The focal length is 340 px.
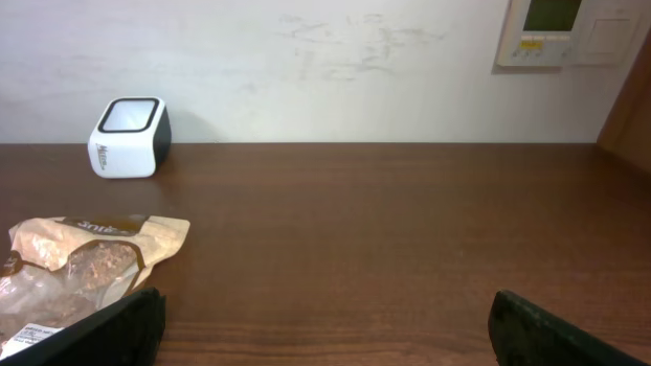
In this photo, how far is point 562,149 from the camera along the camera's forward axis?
648 millimetres

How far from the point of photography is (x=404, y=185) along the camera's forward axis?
50.4cm

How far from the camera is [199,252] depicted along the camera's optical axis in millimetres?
366

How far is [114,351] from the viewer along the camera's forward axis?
74mm

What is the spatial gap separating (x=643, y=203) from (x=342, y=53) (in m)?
0.496

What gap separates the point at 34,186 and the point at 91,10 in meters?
0.279

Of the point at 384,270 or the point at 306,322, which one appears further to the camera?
the point at 384,270

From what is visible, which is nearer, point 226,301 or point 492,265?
point 226,301

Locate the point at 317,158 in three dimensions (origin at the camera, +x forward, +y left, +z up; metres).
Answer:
(0.583, 0.013, 0.042)

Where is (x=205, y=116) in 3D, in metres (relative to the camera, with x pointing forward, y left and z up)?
(0.612, 0.216, 0.120)

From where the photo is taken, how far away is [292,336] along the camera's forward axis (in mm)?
279

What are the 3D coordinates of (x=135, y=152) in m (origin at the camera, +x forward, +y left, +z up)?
(0.485, 0.272, 0.044)

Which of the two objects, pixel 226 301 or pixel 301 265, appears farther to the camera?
pixel 301 265

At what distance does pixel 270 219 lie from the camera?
0.423 meters

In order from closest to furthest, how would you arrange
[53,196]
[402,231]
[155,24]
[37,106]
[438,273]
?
[438,273] < [402,231] < [53,196] < [155,24] < [37,106]

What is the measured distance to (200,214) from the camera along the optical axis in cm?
42.7

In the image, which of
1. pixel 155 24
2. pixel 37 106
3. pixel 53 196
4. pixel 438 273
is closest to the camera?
pixel 438 273

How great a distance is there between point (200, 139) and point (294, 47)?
24.3 centimetres

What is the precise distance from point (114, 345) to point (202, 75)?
571 millimetres

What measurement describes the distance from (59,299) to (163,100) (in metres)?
0.404

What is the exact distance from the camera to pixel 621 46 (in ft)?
1.929

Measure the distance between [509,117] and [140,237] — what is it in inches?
25.33

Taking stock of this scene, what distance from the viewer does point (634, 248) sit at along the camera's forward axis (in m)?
0.389
